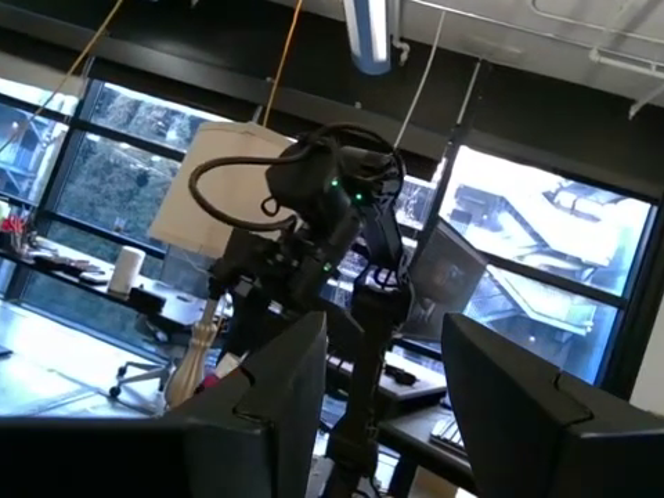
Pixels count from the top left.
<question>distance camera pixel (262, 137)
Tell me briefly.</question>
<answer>The depth at pixel (262, 137) is 26.2 inches.</answer>
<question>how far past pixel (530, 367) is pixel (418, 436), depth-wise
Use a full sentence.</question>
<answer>The depth of pixel (418, 436) minus the depth of pixel (530, 367) comes out to 41.8 inches.</answer>
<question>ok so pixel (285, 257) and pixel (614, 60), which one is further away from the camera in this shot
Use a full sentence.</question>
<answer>Between pixel (614, 60) and pixel (285, 257), the one that lies farther from the camera is pixel (614, 60).</answer>
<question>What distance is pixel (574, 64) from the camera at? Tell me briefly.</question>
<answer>Looking through the camera, pixel (574, 64) is about 127.8 inches away.</answer>
